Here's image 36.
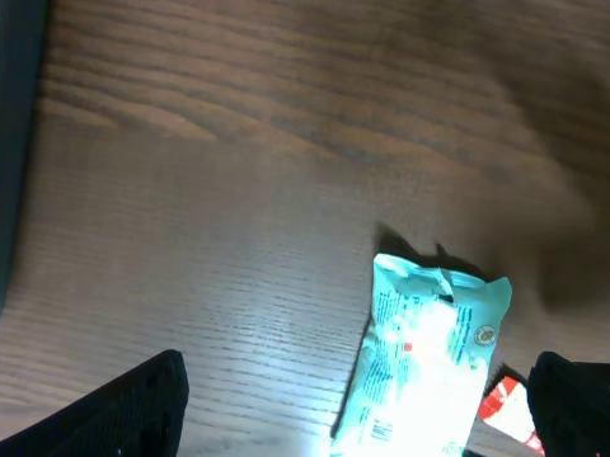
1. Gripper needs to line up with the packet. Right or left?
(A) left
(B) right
B
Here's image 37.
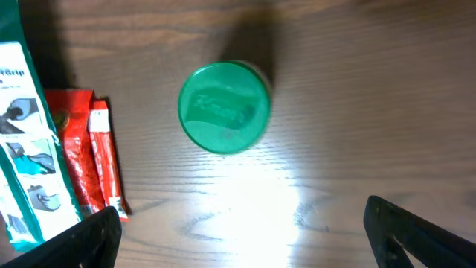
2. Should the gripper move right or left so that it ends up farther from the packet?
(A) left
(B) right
B
